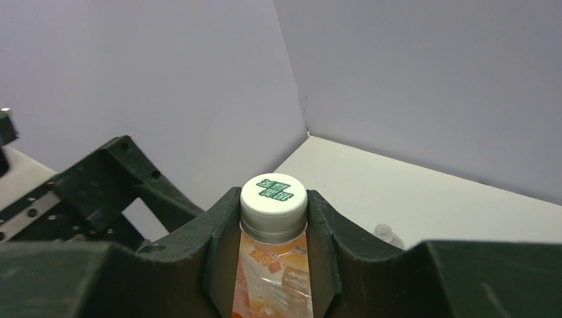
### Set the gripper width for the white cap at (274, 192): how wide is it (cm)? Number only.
2.7

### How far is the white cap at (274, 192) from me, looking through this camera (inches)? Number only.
4.9

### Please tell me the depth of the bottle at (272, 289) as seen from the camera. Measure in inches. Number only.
5.5

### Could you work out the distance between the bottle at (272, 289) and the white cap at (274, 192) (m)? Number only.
0.052

